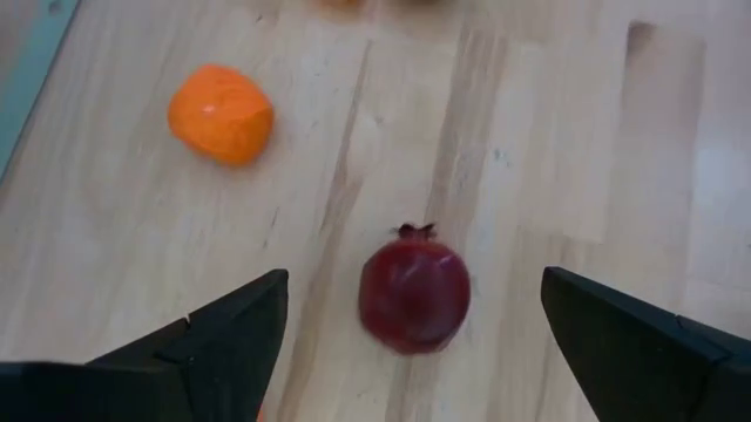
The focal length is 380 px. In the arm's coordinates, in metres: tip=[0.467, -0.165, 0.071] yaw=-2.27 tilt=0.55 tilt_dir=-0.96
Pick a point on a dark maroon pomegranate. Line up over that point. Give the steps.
Dark maroon pomegranate: pixel (412, 292)
Where the gripper would land: (393, 282)
Offset right in the picture ≈ 0.007 m
Offset up in the picture ≈ -0.003 m
Picture right, in the arm's axes = (cos(yaw), sin(yaw)) = (cos(-2.27), sin(-2.27)) = (-0.644, -0.765)
Picture up, in the arm's axes = (-sin(yaw), cos(yaw)) = (0.765, -0.644)
Move = offset right × picture right + offset up × picture up = 0.007 × (-0.644, -0.765) + (-0.003) × (0.765, -0.644) = (-0.007, -0.003) m
New position = tip + move = (0.467, -0.165) + (-0.007, -0.003) = (0.460, -0.168) m
Length of the move = √((-0.007)² + (-0.003)²) = 0.008 m
Lined up before moving (within 0.02 m)? 0.008 < 0.02, so yes
